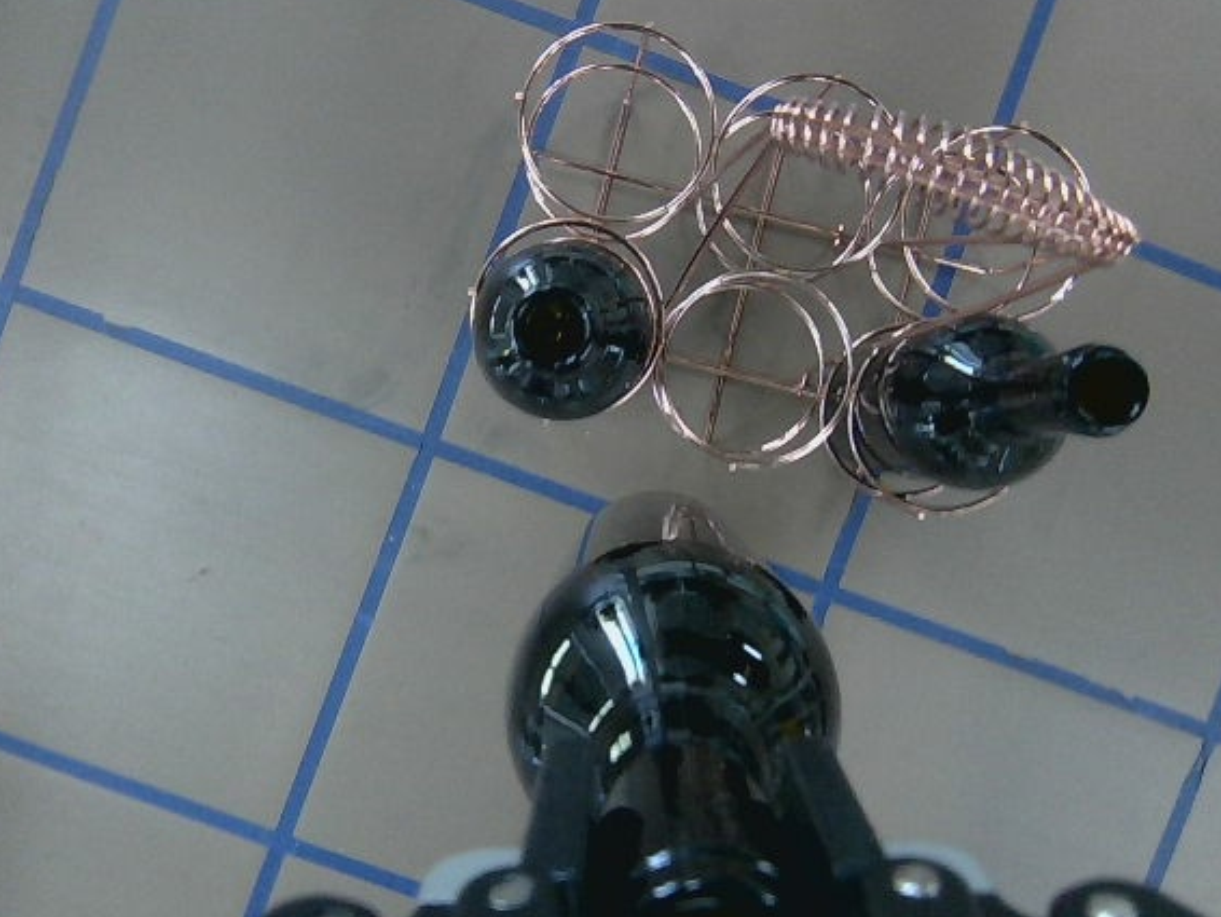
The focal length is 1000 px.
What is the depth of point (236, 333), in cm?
55.1
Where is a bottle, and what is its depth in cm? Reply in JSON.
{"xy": [566, 316], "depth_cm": 30.1}
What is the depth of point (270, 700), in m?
0.561
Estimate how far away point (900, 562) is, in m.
0.564
